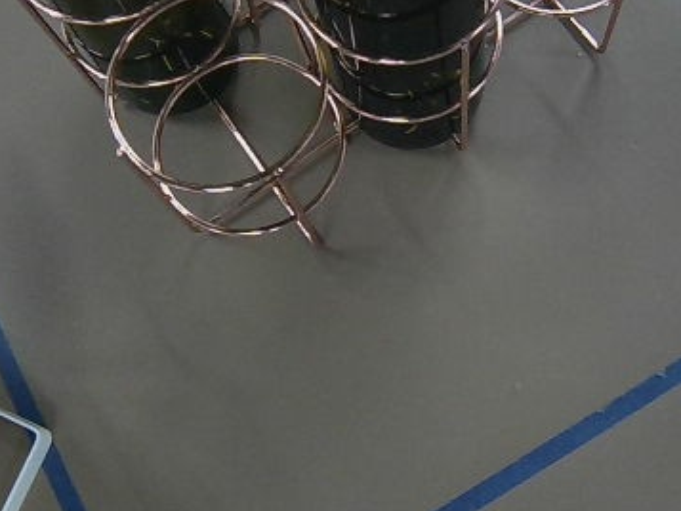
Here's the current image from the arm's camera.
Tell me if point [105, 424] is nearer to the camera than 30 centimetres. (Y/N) N
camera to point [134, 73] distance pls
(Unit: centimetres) 42.4
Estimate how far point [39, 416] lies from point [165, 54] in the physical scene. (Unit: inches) 7.2
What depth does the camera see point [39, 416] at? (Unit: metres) 0.436
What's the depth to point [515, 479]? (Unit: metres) 0.404
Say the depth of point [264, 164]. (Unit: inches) 17.9
